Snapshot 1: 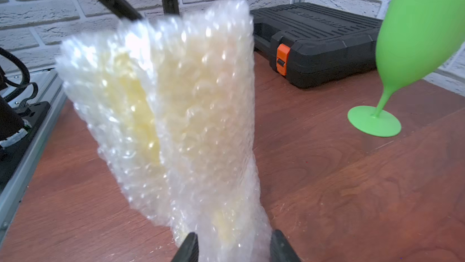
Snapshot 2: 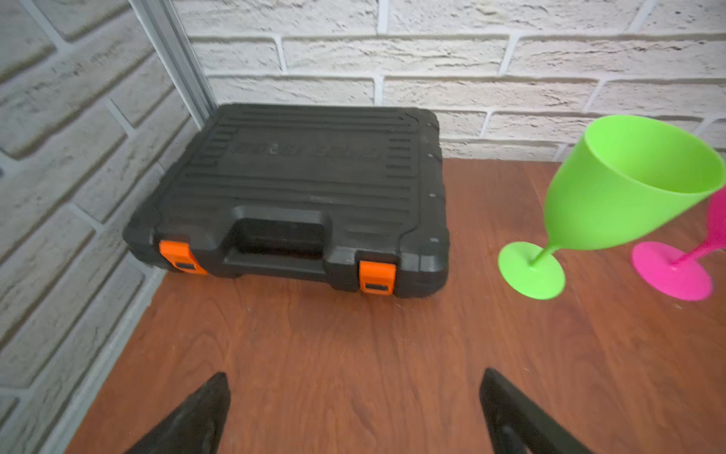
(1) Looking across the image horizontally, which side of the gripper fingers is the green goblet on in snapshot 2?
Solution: Right.
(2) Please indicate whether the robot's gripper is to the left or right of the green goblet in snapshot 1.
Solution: Left.
